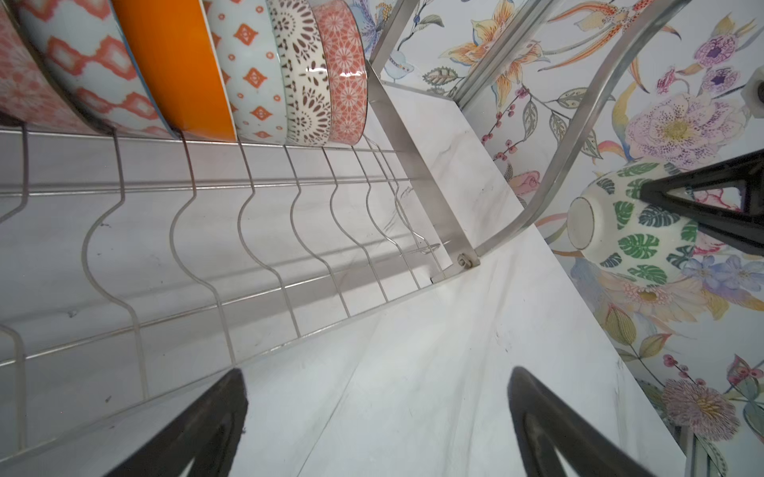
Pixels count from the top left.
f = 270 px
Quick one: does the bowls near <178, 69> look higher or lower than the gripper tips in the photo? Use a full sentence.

In the photo, the bowls near <178, 69> appears higher than the gripper tips.

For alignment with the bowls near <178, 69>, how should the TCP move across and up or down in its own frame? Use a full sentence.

To center the bowls near <178, 69> on the tool axis, the gripper moves 0.113 m left and 0.097 m up.

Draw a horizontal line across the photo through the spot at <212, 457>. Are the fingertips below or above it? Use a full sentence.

The fingertips appear above the spot at <212, 457> in the photo.

